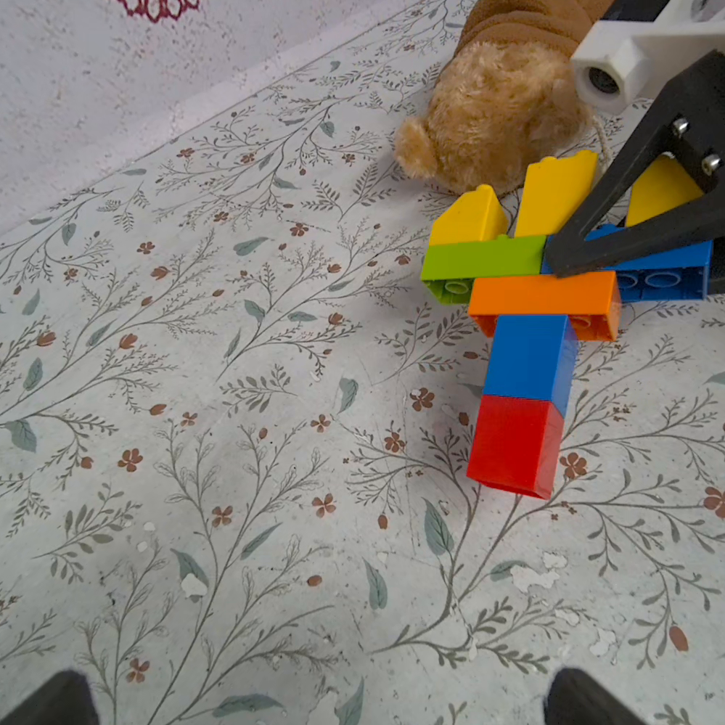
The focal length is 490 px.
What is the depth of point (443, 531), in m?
0.267
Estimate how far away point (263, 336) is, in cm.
36.1
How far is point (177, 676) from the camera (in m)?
0.248
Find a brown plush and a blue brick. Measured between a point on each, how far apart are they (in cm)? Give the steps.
Brown plush: at (507, 112), depth ~ 33.4 cm
Blue brick: at (536, 342), depth ~ 22.6 cm
Offset in the image plane ~ 16.6 cm
Depth offset = 33.4 - 22.6 = 10.8 cm
Straight-line distance = sqrt(offset in the image plane**2 + depth offset**2) = sqrt(16.6**2 + 10.8**2) = 19.8 cm
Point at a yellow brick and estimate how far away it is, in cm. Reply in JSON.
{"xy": [556, 179], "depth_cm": 24.2}
